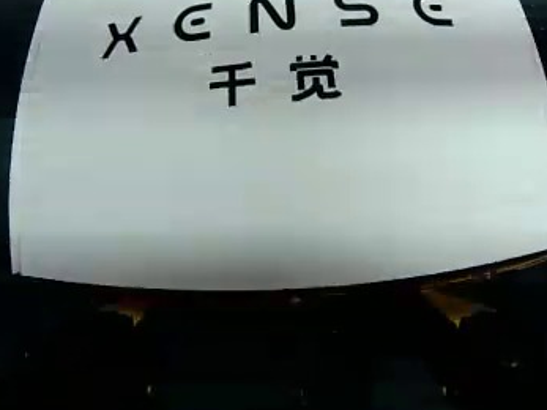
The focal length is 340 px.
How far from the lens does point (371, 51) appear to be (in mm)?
86

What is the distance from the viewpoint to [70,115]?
9.3 centimetres

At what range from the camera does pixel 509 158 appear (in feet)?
0.267

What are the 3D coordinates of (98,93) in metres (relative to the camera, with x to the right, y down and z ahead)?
(-0.057, -0.034, 0.092)

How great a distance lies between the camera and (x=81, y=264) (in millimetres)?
89

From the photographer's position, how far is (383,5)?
0.086 metres

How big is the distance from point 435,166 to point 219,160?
5.9cm

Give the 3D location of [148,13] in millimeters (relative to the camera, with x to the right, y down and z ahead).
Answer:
(-44, -64, 94)

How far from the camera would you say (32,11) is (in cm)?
14.6

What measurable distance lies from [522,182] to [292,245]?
7.3cm

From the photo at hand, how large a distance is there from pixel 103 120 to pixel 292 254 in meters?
0.069

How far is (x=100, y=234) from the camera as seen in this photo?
0.295 feet

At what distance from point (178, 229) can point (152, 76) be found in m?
0.047

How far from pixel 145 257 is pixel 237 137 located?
1.66 inches

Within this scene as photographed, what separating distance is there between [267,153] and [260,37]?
3.6 cm

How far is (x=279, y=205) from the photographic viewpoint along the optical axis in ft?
0.284

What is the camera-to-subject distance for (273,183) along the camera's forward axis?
86mm

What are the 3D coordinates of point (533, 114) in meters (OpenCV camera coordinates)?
(0.084, -0.028, 0.081)
